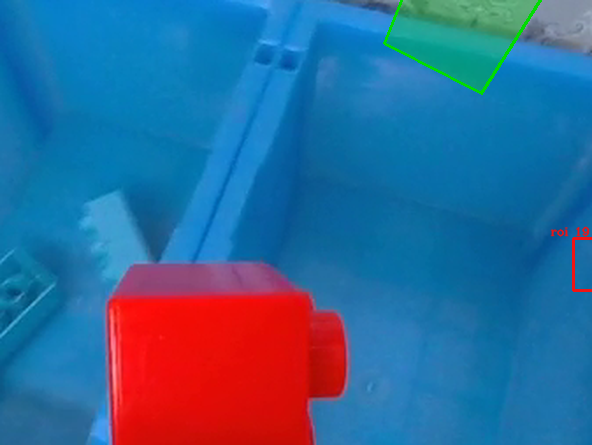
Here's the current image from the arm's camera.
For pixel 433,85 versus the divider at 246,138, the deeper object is pixel 433,85.
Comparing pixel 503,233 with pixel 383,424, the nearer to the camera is pixel 383,424.
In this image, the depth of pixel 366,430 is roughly 32.0 centimeters.
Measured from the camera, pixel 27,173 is 37.9 centimeters away.
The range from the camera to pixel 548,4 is 36.1 centimeters.
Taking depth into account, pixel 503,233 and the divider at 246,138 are 17.3 centimeters apart.
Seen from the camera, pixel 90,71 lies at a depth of 36.6 centimeters.
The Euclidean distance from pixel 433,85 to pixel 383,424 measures 15.6 centimeters.
